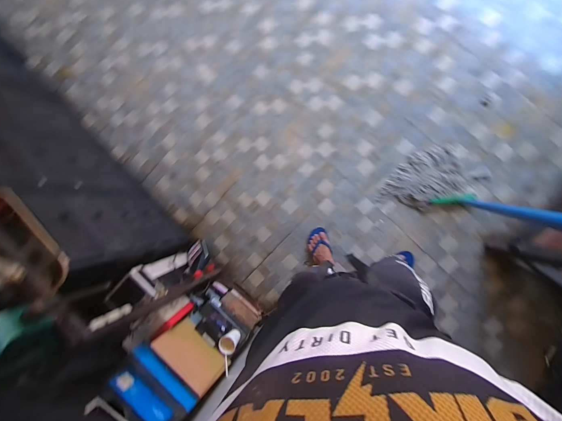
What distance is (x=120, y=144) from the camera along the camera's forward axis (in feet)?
5.106

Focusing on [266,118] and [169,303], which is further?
[266,118]

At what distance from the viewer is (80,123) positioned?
4.818ft

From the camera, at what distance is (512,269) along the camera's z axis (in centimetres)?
125.8

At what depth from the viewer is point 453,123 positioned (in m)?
1.323

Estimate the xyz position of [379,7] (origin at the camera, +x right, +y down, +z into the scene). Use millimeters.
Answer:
(464, -957, 1347)

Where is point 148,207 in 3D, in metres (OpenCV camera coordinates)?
(-0.625, -0.016, 1.367)

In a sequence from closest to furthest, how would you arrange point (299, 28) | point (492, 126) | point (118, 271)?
point (118, 271)
point (492, 126)
point (299, 28)

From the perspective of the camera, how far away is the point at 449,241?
4.316ft

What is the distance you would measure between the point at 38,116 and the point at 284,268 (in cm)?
126.8

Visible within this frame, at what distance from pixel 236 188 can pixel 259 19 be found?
87.8 cm

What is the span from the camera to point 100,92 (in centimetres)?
152.1

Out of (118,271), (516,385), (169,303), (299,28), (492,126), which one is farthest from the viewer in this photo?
(299,28)

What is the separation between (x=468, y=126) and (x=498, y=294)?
0.778 metres

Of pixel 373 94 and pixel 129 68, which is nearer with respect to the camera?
pixel 373 94

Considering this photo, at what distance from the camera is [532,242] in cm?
112.3

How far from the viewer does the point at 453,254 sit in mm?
1319

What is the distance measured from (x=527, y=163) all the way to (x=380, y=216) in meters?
0.667

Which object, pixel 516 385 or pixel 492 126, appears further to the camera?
pixel 492 126

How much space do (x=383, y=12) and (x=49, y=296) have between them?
5.489ft

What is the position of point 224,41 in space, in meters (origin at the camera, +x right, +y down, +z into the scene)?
(-0.293, -0.878, 1.495)

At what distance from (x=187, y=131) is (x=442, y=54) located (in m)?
1.301

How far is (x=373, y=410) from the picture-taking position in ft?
0.733
